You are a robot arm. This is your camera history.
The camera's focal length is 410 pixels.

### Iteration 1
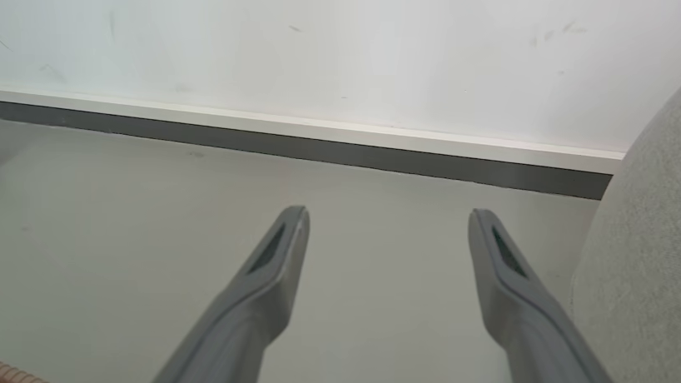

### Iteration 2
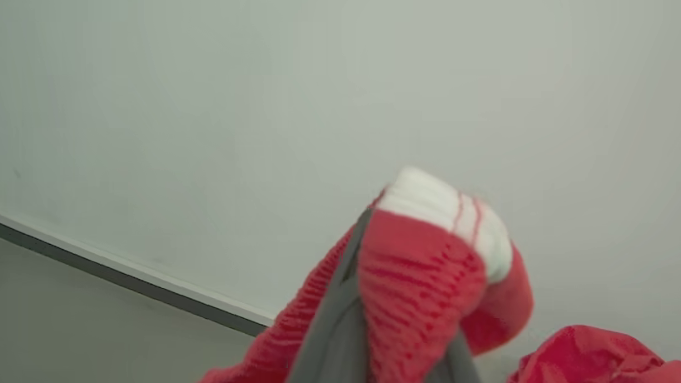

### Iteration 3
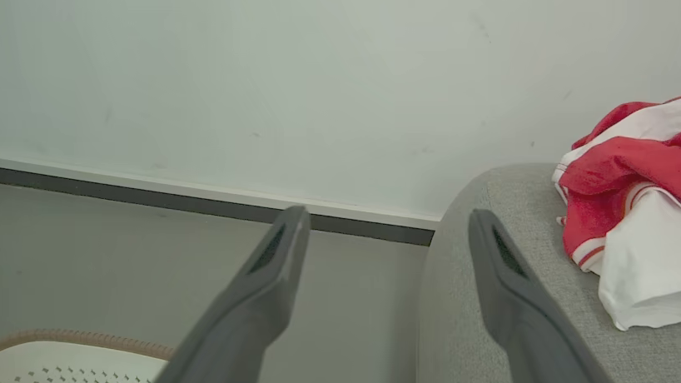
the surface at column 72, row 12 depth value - 71 cm
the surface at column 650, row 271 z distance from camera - 23 cm
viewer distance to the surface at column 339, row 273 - 76 cm
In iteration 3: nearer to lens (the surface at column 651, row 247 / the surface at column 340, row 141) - the surface at column 651, row 247
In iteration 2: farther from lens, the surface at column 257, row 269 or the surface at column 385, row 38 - the surface at column 257, row 269
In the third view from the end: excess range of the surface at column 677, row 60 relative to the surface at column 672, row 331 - 23 cm
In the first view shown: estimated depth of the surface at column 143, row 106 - 68 cm
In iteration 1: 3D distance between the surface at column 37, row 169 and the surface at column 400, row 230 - 61 cm
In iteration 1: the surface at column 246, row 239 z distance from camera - 52 cm
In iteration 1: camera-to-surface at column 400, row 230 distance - 50 cm
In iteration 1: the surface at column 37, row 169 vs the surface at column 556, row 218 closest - the surface at column 556, row 218
